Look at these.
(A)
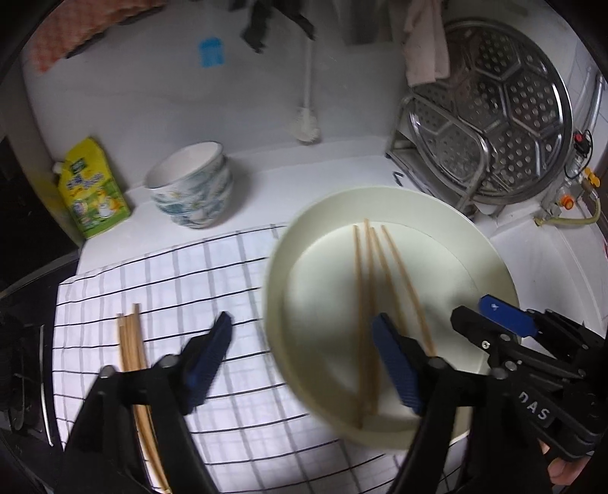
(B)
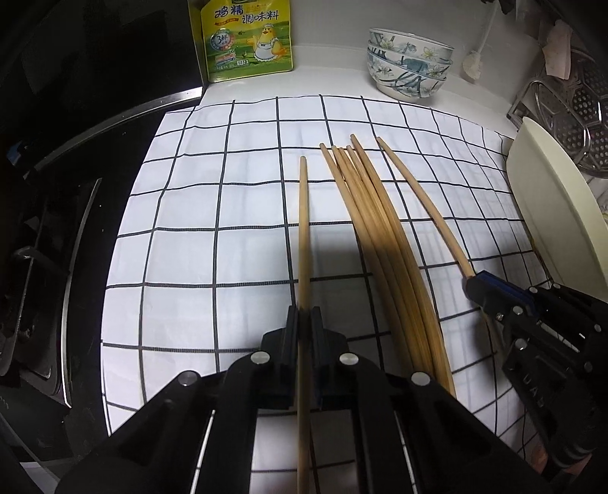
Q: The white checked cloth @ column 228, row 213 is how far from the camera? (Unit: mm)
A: 154mm.
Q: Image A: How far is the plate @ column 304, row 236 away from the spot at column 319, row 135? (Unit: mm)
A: 241mm.
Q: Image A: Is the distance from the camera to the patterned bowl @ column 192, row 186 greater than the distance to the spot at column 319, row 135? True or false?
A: False.
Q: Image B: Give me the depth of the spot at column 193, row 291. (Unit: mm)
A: 128mm.
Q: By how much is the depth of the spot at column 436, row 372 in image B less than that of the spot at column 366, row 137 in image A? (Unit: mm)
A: 306mm.
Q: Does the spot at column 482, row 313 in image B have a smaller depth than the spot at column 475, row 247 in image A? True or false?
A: True.
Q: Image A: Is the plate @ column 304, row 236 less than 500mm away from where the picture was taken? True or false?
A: True.
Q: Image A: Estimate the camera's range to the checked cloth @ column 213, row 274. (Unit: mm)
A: 280mm.
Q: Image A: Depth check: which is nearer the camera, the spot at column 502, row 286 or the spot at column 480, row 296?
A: The spot at column 502, row 286.
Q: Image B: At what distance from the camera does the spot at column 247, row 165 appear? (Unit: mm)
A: 173mm.
